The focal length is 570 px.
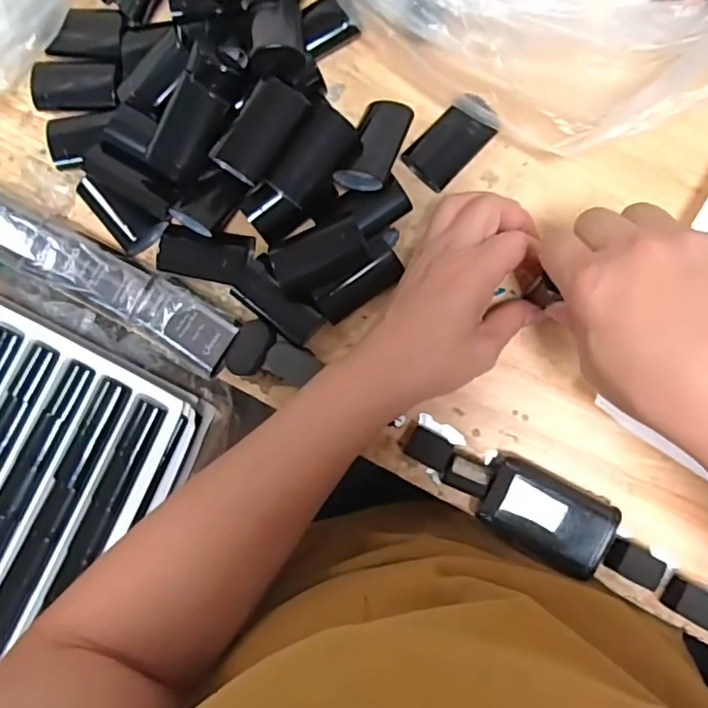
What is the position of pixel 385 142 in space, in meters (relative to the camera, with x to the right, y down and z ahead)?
(0.020, -0.131, 0.354)

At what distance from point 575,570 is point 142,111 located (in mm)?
393

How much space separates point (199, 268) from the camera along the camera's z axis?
1.234 ft

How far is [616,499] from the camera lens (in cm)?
36.0

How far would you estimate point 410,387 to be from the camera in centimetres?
31.0

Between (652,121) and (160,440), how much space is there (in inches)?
20.31

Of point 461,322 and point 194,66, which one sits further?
point 194,66

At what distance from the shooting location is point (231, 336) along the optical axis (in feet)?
1.174

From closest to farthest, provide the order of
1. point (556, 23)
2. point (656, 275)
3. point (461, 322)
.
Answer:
point (656, 275) → point (461, 322) → point (556, 23)

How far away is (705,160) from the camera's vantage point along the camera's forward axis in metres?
0.357

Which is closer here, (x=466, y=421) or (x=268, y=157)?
(x=268, y=157)

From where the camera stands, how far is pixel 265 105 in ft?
1.092

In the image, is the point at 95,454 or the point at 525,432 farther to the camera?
the point at 95,454

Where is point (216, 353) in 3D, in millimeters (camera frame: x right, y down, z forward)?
(-86, -1, 356)

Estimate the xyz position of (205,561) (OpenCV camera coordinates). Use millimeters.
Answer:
(-76, 106, 293)

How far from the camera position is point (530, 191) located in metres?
0.364

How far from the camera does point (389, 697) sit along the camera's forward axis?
0.591ft

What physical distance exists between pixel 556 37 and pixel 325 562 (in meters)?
0.343

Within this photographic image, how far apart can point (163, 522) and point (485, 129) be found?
30.4 centimetres

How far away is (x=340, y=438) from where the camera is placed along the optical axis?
0.309 m

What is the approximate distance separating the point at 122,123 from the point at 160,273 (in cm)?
9.4

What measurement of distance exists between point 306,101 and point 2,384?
0.486 m

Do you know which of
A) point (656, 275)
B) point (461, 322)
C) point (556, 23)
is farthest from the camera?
point (556, 23)
